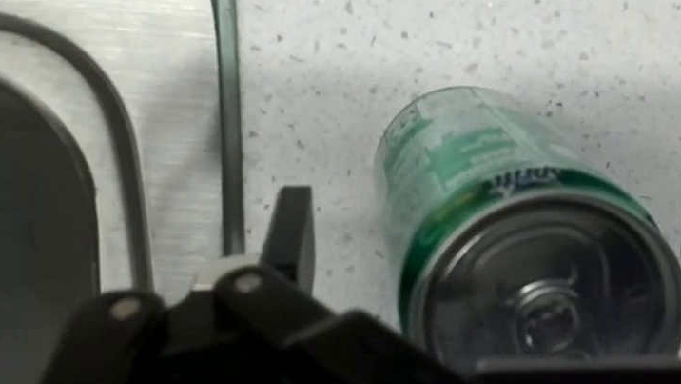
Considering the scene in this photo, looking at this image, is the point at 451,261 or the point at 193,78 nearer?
the point at 451,261

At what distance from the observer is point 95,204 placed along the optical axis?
0.24m

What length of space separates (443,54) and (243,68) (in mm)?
65

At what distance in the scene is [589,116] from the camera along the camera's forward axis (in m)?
0.23

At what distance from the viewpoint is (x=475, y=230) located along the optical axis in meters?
0.14

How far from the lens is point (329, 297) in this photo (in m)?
0.25

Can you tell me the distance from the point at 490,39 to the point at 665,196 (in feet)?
0.28

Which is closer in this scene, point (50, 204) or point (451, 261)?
point (451, 261)

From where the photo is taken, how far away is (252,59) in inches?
8.69

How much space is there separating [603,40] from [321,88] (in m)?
0.09

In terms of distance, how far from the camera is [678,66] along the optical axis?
8.75 inches

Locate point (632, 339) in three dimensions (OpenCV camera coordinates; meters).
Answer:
(0.060, 0.030, 0.144)

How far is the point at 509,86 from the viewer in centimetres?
22.4

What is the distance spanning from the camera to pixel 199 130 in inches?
8.88

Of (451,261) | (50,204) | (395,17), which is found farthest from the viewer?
(50,204)

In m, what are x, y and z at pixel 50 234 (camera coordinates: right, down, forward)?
(-0.115, 0.017, 0.285)

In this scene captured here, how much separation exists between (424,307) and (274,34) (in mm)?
113

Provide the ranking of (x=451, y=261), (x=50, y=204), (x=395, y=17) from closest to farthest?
(x=451, y=261)
(x=395, y=17)
(x=50, y=204)

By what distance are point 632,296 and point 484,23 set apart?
0.11 metres

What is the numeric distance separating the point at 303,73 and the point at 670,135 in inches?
4.93

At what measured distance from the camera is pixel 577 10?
0.22 m

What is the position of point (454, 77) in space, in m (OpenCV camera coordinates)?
(0.037, -0.037, 0.224)

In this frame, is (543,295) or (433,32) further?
(433,32)
